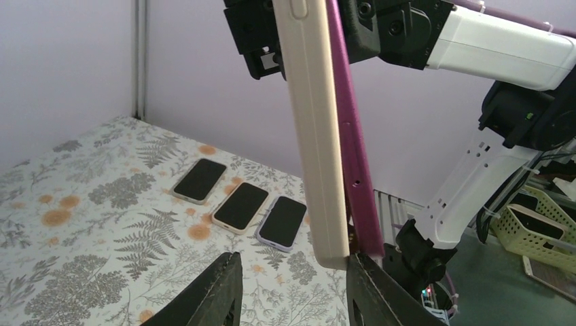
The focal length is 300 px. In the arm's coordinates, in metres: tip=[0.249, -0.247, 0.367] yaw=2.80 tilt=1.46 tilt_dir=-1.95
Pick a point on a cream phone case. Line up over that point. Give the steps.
Cream phone case: pixel (301, 13)
Going straight down, the gripper lands at: (294, 268)
Error right in the image ≈ -0.018 m (as if seen from straight overhead; perspective puts the point's pixel right of the landing spot)
Error up in the image ≈ 0.011 m
Image right, in the arm's axes = (cos(yaw), sin(yaw)) = (cos(2.80), sin(2.80)) = (-0.942, 0.335)
Image up, in the arm's axes = (-sin(yaw), cos(yaw)) = (-0.335, -0.942)
Move = error right × image right + error up × image up = -0.018 × (-0.942, 0.335) + 0.011 × (-0.335, -0.942) = (0.013, -0.016) m
Goal = tip + move = (0.249, -0.247) + (0.013, -0.016) = (0.262, -0.263) m
Length of the move = √(0.013² + (-0.016)²) = 0.021 m
Already lined up (within 0.02 m)? 0.021 ≥ 0.02, so no
